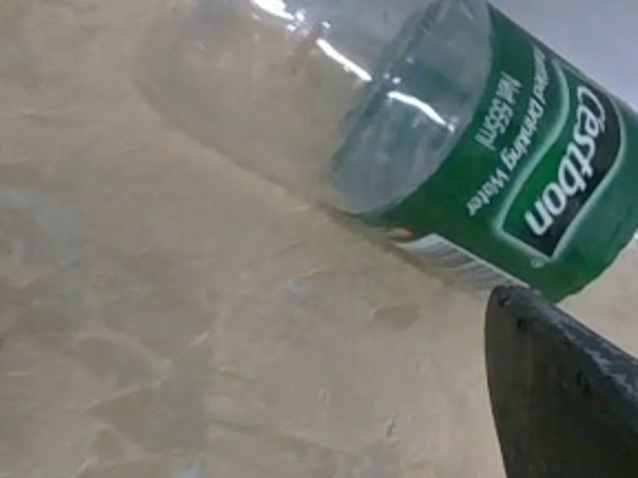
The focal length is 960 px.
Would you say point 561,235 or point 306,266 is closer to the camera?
point 561,235

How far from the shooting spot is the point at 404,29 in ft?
0.738

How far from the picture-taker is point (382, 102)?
21.9 centimetres

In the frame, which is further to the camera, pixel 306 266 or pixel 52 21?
pixel 306 266

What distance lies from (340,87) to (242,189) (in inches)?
1.57

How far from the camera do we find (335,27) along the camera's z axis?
0.753ft

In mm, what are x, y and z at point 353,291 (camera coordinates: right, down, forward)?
(9, 13, 259)

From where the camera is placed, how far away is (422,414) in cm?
26.5

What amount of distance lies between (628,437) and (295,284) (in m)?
0.163

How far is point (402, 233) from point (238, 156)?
4.9 centimetres

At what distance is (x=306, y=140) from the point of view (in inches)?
9.52

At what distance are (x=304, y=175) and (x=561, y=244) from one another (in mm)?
67

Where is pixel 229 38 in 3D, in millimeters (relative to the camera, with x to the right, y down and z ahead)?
(-23, -52, 243)

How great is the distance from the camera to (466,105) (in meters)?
0.210

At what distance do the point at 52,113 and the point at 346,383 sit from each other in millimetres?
103

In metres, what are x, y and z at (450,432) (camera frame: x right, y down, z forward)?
(0.036, 0.052, 0.269)

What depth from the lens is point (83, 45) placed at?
231mm

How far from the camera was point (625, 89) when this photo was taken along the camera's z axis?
0.314 metres

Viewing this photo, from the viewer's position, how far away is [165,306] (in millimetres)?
233
